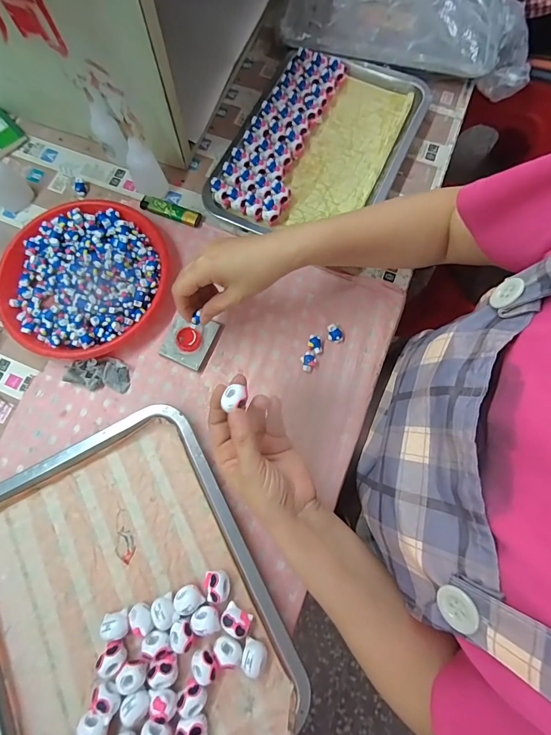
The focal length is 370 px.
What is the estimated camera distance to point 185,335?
0.406 m

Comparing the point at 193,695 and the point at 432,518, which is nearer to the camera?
the point at 432,518

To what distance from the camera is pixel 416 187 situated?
46.8 cm

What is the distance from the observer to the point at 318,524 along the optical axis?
318 mm

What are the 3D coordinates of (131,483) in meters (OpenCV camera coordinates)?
(-0.151, 0.119, 0.385)

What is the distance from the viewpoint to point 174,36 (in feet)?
1.829

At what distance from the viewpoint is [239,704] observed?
34.8cm

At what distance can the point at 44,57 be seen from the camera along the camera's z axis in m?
0.374

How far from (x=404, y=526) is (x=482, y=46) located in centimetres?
60.9

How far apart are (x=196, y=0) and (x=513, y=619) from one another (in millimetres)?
822

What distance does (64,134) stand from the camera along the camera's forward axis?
1.574 feet

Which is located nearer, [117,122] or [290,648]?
[290,648]

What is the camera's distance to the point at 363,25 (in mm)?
479

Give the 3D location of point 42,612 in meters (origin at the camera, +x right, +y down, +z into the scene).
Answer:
(-0.222, 0.231, 0.353)

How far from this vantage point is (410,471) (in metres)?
0.280

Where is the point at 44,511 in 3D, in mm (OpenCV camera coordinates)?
(-238, 147, 377)

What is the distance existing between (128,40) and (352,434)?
0.447 metres

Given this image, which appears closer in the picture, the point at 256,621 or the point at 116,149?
the point at 256,621

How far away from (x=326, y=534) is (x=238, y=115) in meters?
0.531

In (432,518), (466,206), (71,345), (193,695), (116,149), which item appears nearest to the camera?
(432,518)

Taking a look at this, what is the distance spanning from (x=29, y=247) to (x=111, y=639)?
42.4cm

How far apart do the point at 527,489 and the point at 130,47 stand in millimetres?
481

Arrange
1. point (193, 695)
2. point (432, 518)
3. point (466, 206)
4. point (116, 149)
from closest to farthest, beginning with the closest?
point (432, 518)
point (466, 206)
point (193, 695)
point (116, 149)
